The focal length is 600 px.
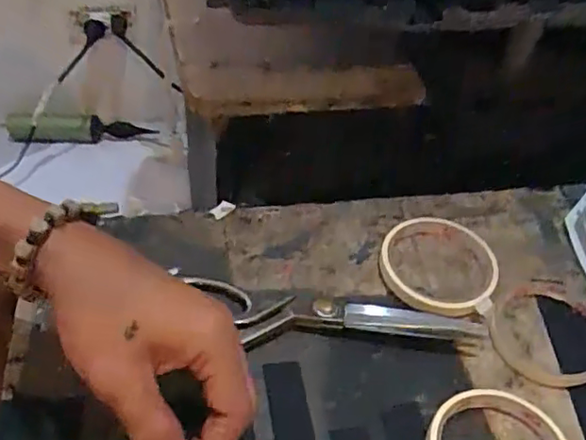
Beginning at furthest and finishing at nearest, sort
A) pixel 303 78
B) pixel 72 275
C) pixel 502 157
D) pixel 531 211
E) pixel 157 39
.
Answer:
pixel 157 39
pixel 502 157
pixel 303 78
pixel 531 211
pixel 72 275

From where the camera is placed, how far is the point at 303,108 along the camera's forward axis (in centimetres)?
58.8

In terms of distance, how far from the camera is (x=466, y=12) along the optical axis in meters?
0.472

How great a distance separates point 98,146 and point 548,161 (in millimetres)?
816

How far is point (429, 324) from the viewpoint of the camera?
0.428 m

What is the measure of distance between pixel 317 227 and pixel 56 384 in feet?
0.755

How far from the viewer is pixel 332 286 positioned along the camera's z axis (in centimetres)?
45.5

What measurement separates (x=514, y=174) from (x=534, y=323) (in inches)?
11.06

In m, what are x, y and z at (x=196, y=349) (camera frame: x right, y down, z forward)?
(-0.046, 0.062, 0.283)

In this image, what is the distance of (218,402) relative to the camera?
0.954 feet

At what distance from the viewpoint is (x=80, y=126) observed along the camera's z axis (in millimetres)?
1143

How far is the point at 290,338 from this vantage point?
1.342 ft

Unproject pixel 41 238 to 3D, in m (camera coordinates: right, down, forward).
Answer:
(-0.116, 0.009, 0.274)

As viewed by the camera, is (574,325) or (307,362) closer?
(307,362)

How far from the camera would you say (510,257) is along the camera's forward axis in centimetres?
49.5

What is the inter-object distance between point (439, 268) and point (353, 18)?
0.206 meters

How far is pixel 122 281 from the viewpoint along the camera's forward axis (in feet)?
0.948

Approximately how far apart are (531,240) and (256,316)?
252mm

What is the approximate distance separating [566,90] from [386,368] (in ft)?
1.152

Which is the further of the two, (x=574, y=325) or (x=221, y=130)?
(x=221, y=130)

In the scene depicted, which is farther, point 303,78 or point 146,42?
point 146,42

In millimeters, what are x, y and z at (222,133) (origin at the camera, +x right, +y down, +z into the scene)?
(-76, -91, 643)

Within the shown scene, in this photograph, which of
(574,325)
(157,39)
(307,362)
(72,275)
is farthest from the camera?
(157,39)
